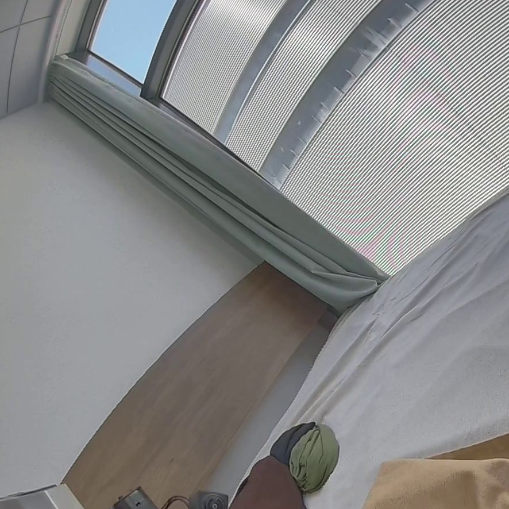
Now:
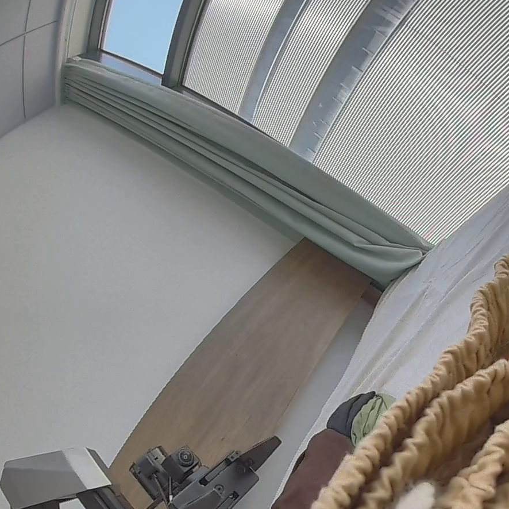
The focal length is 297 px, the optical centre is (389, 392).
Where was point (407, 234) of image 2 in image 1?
[364, 264]
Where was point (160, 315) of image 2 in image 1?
[117, 332]
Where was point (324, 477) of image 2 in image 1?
[261, 505]
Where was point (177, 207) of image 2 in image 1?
[143, 221]
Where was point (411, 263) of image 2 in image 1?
[366, 292]
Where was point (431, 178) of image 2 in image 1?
[389, 211]
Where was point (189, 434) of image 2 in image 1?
[139, 453]
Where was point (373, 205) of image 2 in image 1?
[332, 235]
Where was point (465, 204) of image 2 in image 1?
[421, 238]
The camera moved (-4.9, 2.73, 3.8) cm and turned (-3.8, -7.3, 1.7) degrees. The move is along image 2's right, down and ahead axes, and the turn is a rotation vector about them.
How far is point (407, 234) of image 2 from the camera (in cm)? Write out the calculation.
Same point in image 1: (364, 264)
Lens distortion: too large to triangulate
Estimated depth ≈ 117.3 cm
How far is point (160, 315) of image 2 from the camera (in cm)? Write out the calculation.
Same point in image 1: (117, 332)
Lens distortion: too large to triangulate
Estimated depth ≈ 89.2 cm
